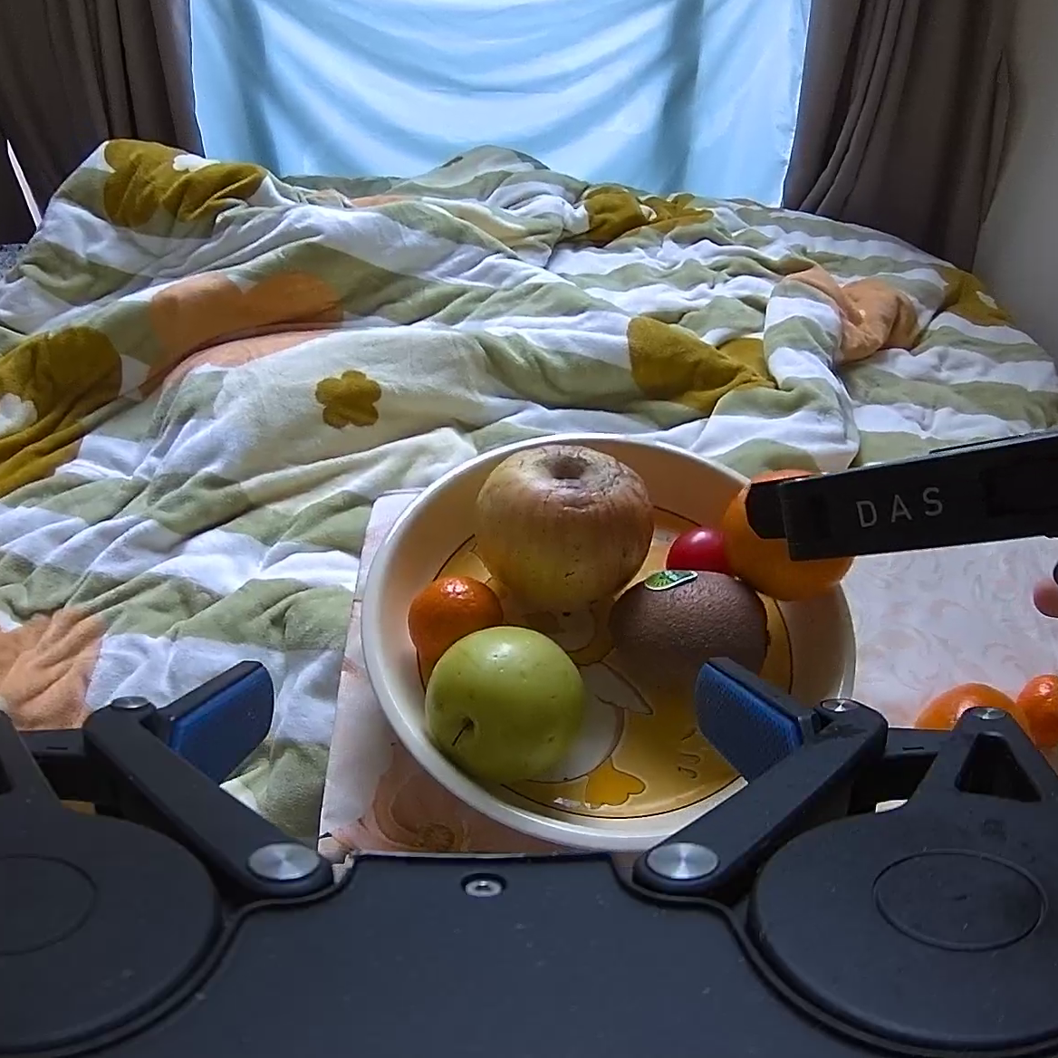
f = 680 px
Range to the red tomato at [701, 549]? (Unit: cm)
27.7 cm.

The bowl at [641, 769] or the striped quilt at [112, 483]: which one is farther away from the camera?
The striped quilt.

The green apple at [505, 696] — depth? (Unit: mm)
206 mm.

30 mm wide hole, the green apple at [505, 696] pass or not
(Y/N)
N.

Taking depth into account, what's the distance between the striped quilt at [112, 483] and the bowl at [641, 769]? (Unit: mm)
600 mm.

